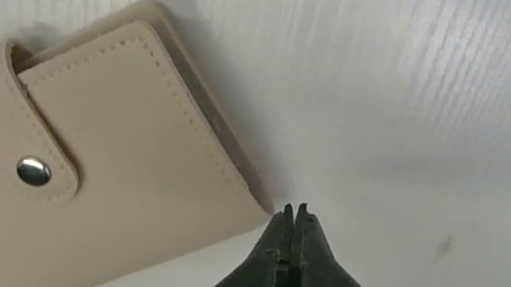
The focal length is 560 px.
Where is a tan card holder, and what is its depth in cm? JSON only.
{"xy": [76, 164], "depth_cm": 16.2}
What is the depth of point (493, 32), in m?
0.160
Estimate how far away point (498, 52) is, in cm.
16.3
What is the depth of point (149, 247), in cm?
18.2
